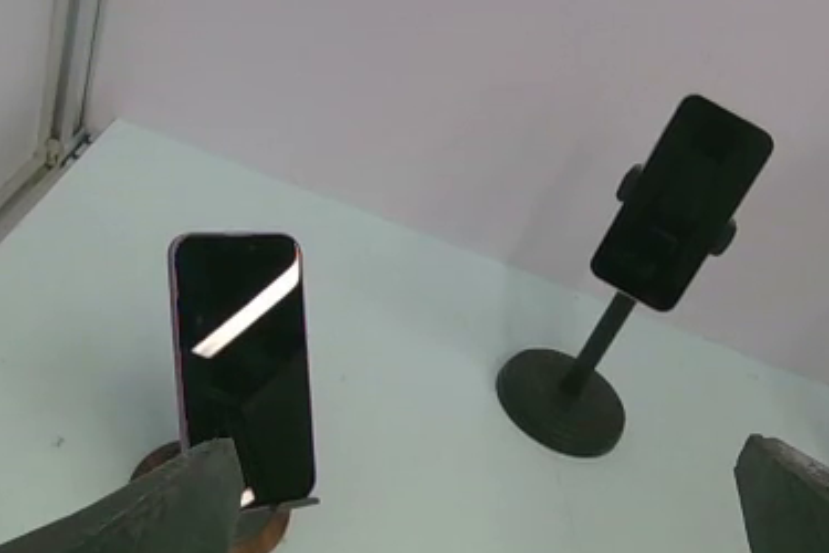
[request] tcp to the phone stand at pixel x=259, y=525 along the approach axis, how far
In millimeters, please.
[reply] Around 152 millimeters to go.
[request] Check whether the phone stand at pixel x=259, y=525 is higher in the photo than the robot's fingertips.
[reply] No.
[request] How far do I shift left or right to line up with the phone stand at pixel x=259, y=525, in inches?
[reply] It comes to 5.3 inches to the left.
